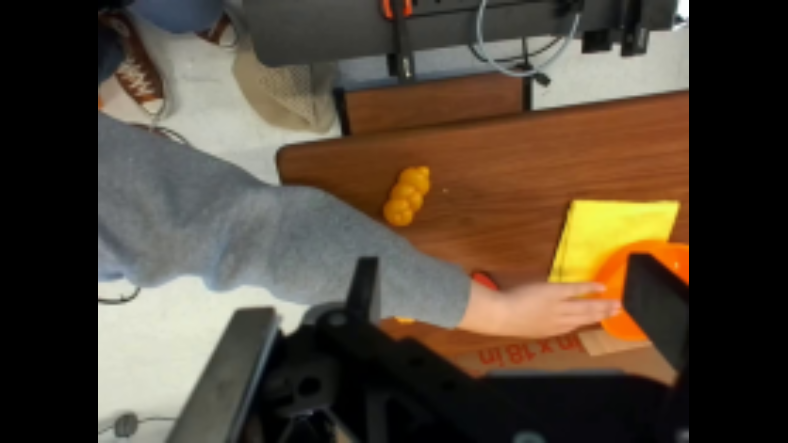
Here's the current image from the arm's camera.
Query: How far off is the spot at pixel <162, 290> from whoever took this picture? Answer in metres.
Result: The depth is 1.504 meters.
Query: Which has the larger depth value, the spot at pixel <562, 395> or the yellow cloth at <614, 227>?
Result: The yellow cloth at <614, 227> is more distant.
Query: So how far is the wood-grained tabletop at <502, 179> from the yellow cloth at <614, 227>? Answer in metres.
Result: ~0.184 meters
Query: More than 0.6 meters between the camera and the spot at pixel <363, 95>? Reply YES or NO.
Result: YES.
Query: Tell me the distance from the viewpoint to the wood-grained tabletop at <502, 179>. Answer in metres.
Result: Close to 0.571 meters.
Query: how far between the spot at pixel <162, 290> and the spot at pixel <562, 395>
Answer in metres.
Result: 1.621 meters or so.
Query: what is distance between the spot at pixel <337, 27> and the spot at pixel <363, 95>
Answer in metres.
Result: It comes to 0.666 meters.
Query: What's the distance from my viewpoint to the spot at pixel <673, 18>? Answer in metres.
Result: It's 0.512 meters away.
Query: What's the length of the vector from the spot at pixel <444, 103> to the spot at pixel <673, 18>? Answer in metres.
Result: I'd say 0.691 meters.
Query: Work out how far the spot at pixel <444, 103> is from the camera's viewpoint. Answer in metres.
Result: Maybe 1.171 meters.
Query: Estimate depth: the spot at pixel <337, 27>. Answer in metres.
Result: 0.511 meters or so.
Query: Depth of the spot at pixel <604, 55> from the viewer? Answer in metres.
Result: The spot at pixel <604, 55> sits about 1.257 meters away.
